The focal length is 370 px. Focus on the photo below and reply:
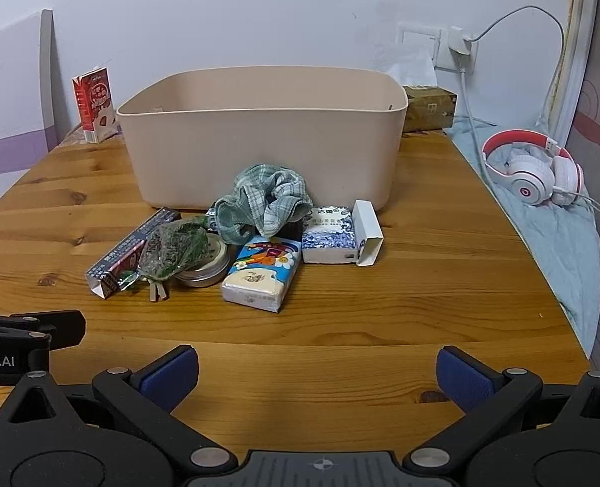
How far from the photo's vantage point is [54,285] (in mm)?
308

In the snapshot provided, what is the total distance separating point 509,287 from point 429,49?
0.581 metres

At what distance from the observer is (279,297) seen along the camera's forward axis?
27.4 cm

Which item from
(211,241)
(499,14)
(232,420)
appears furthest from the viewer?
(499,14)

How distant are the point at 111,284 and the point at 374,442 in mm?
244

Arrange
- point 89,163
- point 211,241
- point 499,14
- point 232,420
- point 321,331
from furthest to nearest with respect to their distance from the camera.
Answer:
point 499,14 → point 89,163 → point 211,241 → point 321,331 → point 232,420

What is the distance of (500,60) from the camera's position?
2.163 feet

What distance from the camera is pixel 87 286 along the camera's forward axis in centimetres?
30.7

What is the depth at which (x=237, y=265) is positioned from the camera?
29.4 cm

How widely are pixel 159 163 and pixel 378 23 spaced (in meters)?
0.557

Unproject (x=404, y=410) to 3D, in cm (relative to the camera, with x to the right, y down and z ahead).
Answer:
(6.6, 10.7, 21.5)

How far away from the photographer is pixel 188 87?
0.480 meters

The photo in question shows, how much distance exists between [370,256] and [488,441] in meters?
0.267

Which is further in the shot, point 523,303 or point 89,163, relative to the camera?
point 89,163

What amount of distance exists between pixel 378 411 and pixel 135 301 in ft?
0.695

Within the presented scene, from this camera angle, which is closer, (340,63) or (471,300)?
(471,300)

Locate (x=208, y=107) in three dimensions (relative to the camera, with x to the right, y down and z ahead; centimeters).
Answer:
(-13.4, -19.7, 50.2)

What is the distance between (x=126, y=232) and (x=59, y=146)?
1.369 ft

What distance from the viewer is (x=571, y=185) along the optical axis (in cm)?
49.8

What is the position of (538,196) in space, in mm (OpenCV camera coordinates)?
(394, -84, 527)

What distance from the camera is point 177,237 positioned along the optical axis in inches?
10.87

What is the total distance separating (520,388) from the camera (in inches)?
2.90
